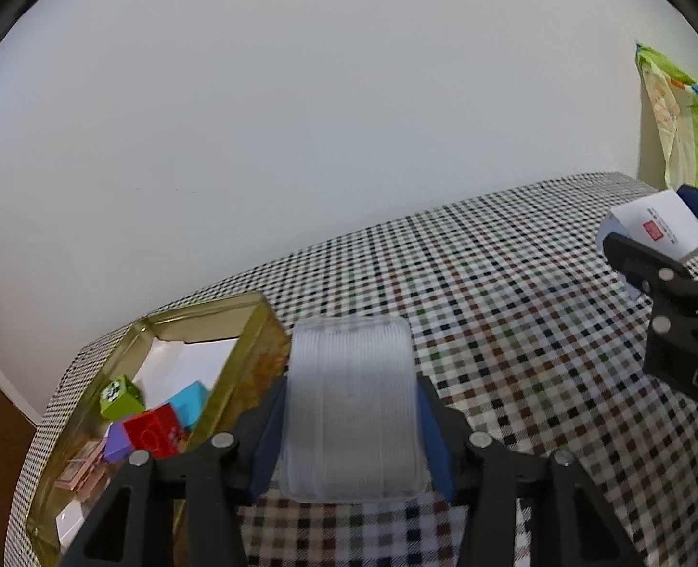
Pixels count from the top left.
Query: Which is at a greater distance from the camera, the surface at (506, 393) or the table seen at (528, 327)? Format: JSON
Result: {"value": "table seen at (528, 327)"}
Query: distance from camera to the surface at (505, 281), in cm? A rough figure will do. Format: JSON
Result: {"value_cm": 22}
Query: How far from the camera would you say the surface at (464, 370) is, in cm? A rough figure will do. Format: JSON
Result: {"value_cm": 16}
